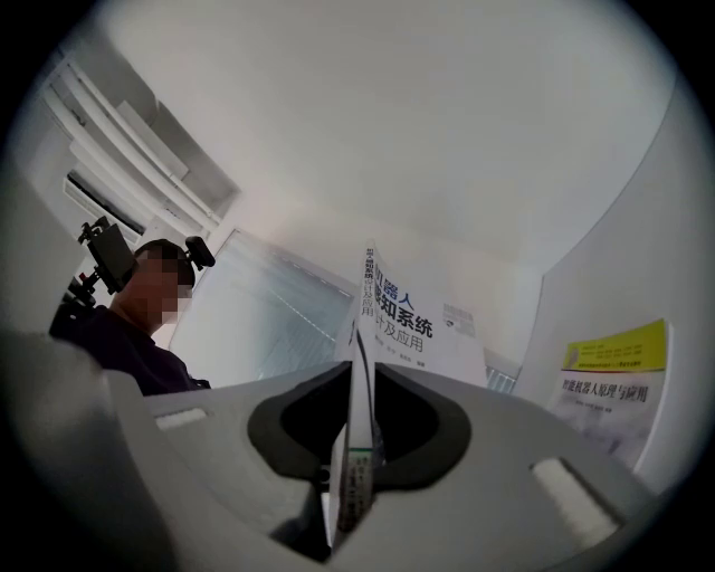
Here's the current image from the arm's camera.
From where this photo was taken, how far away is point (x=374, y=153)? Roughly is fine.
315 millimeters
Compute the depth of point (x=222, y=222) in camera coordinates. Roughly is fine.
930 millimeters
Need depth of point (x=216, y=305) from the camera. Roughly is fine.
677 millimeters
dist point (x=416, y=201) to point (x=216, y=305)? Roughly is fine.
945 millimeters
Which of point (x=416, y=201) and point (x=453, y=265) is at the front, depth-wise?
Point (x=416, y=201)
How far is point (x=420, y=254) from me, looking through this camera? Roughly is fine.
483 millimeters
